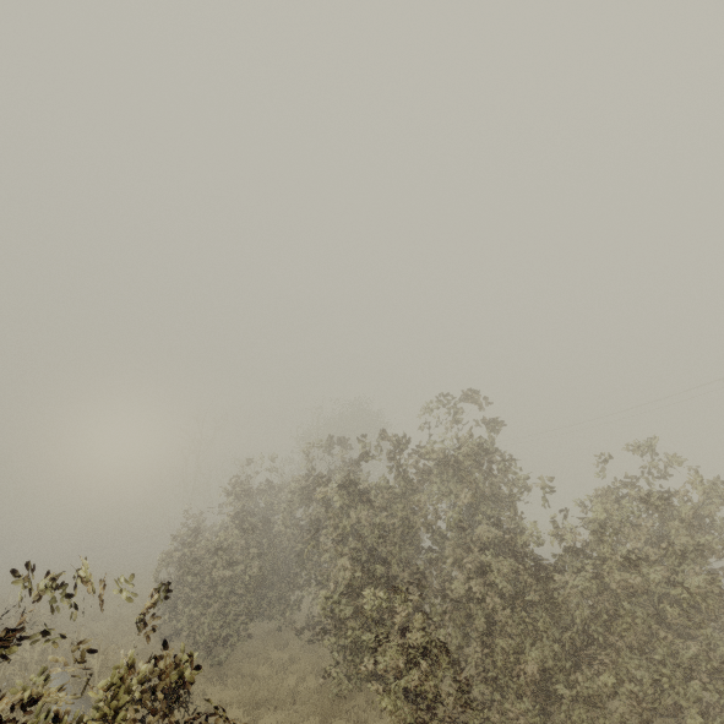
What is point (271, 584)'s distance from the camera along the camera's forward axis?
580 inches

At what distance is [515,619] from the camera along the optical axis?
742 centimetres

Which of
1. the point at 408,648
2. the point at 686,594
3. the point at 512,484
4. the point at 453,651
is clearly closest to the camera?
the point at 408,648

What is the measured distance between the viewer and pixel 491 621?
8193 millimetres

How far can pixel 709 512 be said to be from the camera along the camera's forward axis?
27.6 ft

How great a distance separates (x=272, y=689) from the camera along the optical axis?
1013cm

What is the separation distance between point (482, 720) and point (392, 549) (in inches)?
140

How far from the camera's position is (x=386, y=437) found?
36.5ft

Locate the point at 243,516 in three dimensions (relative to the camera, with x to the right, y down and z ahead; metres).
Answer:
(-4.55, 6.04, 14.69)

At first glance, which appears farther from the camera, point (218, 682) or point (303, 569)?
point (303, 569)

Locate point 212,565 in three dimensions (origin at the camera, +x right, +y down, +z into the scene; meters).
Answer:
(-5.30, 7.33, 13.53)

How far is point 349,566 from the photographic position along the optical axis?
880 centimetres

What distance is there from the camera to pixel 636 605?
24.5 ft

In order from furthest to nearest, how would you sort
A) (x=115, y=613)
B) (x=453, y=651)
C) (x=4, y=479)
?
(x=4, y=479), (x=115, y=613), (x=453, y=651)

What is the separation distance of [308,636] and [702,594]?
37.5 feet

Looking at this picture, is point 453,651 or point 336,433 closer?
point 453,651

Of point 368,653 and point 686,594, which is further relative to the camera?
point 368,653

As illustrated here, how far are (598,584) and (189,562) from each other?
505 inches

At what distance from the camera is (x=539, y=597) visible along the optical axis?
26.8ft

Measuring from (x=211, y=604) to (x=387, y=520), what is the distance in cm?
677

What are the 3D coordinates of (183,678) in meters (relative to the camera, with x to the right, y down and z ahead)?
(-1.40, 2.51, 2.97)
